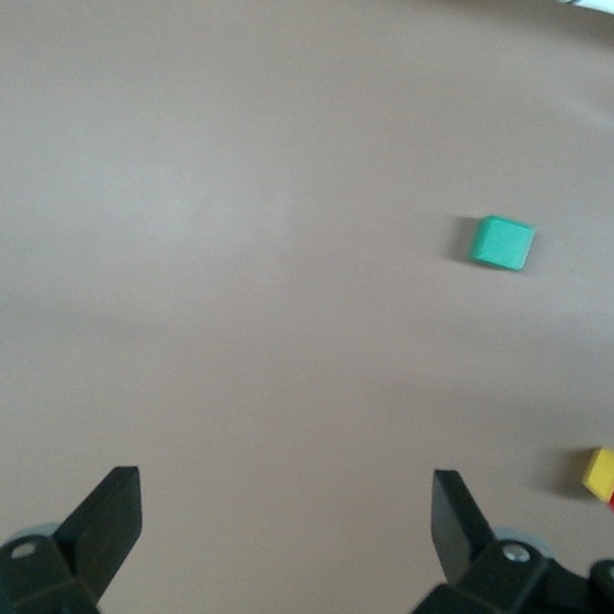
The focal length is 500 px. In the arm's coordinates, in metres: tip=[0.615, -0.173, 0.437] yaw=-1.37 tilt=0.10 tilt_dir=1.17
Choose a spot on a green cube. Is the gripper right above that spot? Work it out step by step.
Green cube: at (503, 239)
Where the gripper would land: (341, 352)
Error right in the picture ~ 0.178 m
Error up in the picture ~ 0.125 m
Picture right, in the arm's axes = (cos(yaw), sin(yaw)) = (cos(-1.37), sin(-1.37)) = (0.199, -0.980)
Picture up, in the arm's axes = (-sin(yaw), cos(yaw)) = (0.980, 0.199)
Move = error right * picture right + error up * picture up = 0.178 * (0.199, -0.980) + 0.125 * (0.980, 0.199) = (0.158, -0.150) m
New position = tip + move = (0.615, -0.173) + (0.158, -0.150) = (0.773, -0.323) m
Length of the move = sqrt(0.158**2 + (-0.150)**2) = 0.218 m
Lined up (within 0.02 m)? 0.218 >= 0.02, so no
